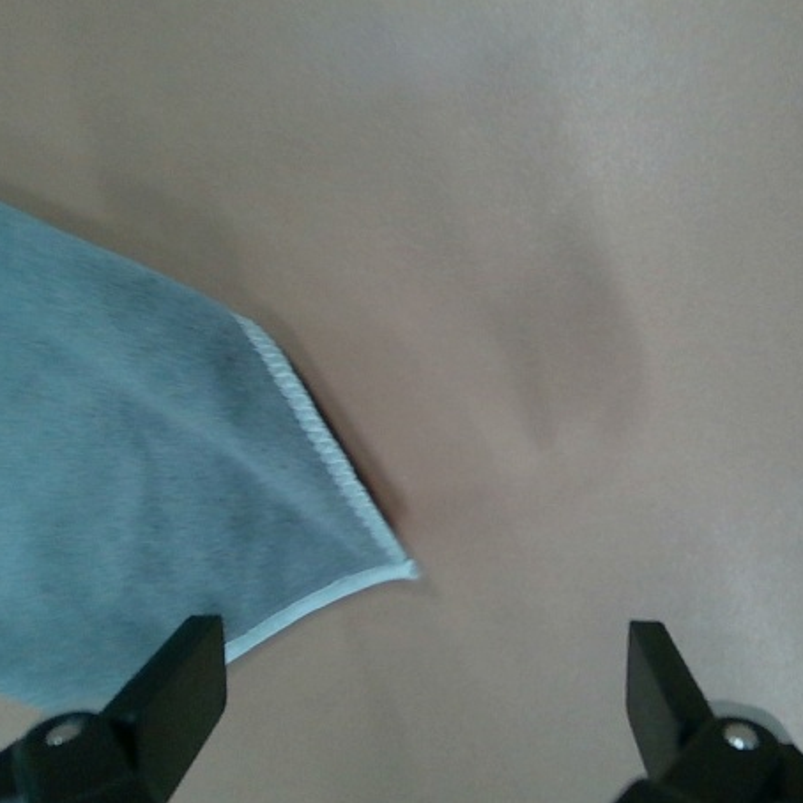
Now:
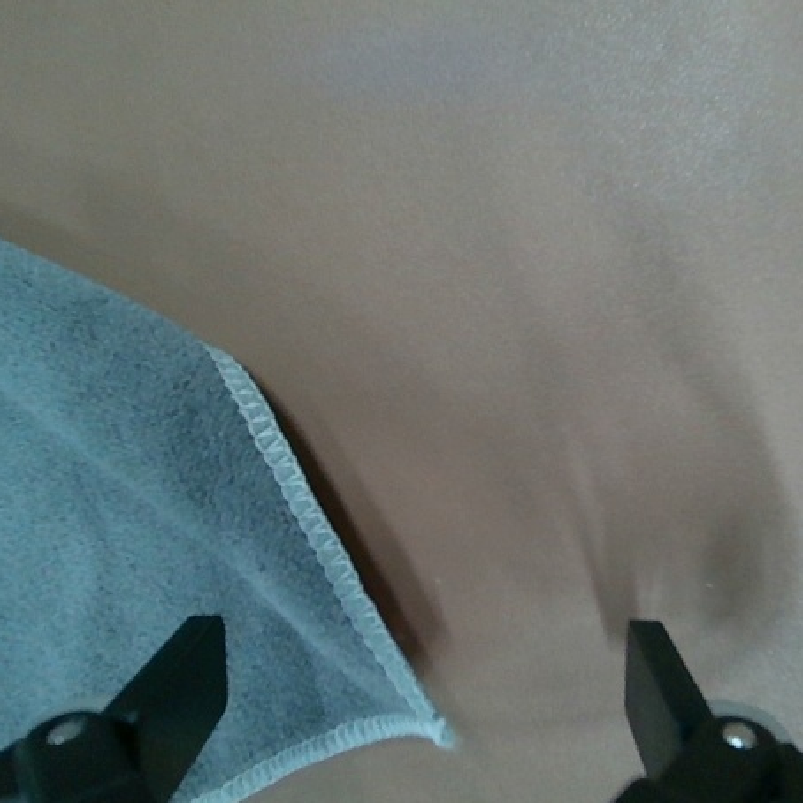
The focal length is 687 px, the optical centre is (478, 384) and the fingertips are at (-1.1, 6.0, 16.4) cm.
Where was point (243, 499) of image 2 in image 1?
[267, 420]
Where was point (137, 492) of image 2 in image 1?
[179, 421]
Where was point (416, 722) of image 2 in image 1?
[393, 568]
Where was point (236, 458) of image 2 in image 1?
[261, 392]
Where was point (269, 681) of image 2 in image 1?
[280, 556]
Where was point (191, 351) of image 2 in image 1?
[224, 317]
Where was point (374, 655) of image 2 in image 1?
[363, 521]
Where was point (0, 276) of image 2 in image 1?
[75, 262]
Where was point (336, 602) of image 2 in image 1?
[336, 487]
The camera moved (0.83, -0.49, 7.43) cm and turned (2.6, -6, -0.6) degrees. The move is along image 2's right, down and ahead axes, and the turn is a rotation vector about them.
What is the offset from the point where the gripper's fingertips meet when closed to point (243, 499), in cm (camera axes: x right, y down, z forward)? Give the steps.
Same point in image 1: (267, 420)
Lens distortion: small
Without the rotation = (267, 420) rotated by (-2.6, 6, 0.6) degrees = (342, 448)
Disparity in x = 342 - 243 = 99 px
Pixels from centre = 342 - 478 = -136 px
Depth = (focal length × move right - pixels from centre × move ahead) / disparity = (687 × 0.83 - (-136) × 7.43) / 99 = (570.21 - (-1010.48)) / 99 = 1580.69 / 99 = 16.0 cm
Right of the camera = (x - centre x) × depth / focal length = (243 - 478) × 16.0 / 687 = -5.5 cm
Down from the camera = (y - centre y) × depth / focal length = (499 - 384) × 16.0 / 687 = 2.7 cm
From the fingertips = (right, down, depth) - fingertips = (-5.5, 2.7, 16.0) - (-1.1, 6.0, 16.4) = (-4.4, -3.3, -0.4) cm
Between the fingers? no
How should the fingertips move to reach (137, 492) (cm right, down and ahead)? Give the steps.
Same point in image 1: (179, 421)
Lens distortion: small
Without the rotation = (179, 421) rotated by (-2.6, 6, 0.6) degrees = (260, 448)
Disparity in x = 260 - 137 = 123 px
Pixels from centre = 260 - 478 = -218 px
Depth = (focal length × move right - pixels from centre × move ahead) / disparity = (687 × 0.83 - (-218) × 7.43) / 123 = (570.21 - (-1619.74)) / 123 = 2189.95 / 123 = 17.8 cm
Right of the camera = (x - centre x) × depth / focal length = (137 - 478) × 17.8 / 687 = -8.8 cm
Down from the camera = (y - centre y) × depth / focal length = (492 - 384) × 17.8 / 687 = 2.8 cm
From the fingertips = (right, down, depth) - fingertips = (-8.8, 2.8, 17.8) - (-1.1, 6.0, 16.4) = (-7.7, -3.2, 1.4) cm
Between the fingers? no
